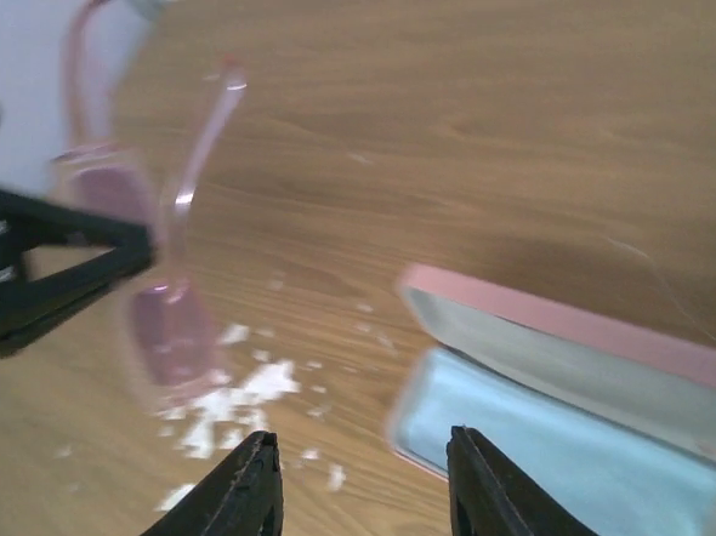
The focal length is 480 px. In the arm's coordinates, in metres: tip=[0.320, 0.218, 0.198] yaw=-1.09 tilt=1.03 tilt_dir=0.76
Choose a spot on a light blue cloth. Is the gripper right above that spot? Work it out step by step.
Light blue cloth: pixel (636, 490)
Going straight down, the gripper lands at: (517, 514)
Offset right in the image ≈ 0.056 m
Offset up in the image ≈ 0.008 m
Image right, in the arm's axes = (cos(yaw), sin(yaw)) = (cos(-1.09), sin(-1.09)) = (0.462, -0.887)
Image up, in the arm's axes = (-sin(yaw), cos(yaw)) = (0.887, 0.462)
Move = offset right × image right + offset up × image up = 0.056 × (0.462, -0.887) + 0.008 × (0.887, 0.462) = (0.033, -0.046) m
Target = tip + move = (0.320, 0.218) + (0.033, -0.046) = (0.353, 0.172) m
Length of the move = √(0.033² + (-0.046)²) = 0.057 m
Lined up (within 0.02 m)? 0.057 ≥ 0.02, so no
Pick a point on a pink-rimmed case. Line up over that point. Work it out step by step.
Pink-rimmed case: pixel (674, 394)
Going straight down, the gripper lands at: (517, 514)
Offset right in the image ≈ 0.075 m
Offset up in the image ≈ 0.036 m
Image right, in the arm's axes = (cos(yaw), sin(yaw)) = (cos(-1.09), sin(-1.09)) = (0.462, -0.887)
Image up, in the arm's axes = (-sin(yaw), cos(yaw)) = (0.887, 0.462)
Move = offset right × image right + offset up × image up = 0.075 × (0.462, -0.887) + 0.036 × (0.887, 0.462) = (0.067, -0.050) m
Target = tip + move = (0.320, 0.218) + (0.067, -0.050) = (0.387, 0.168) m
Length of the move = √(0.067² + (-0.050)²) = 0.084 m
Lined up to begin with (within 0.02 m)? 0.084 ≥ 0.02, so no
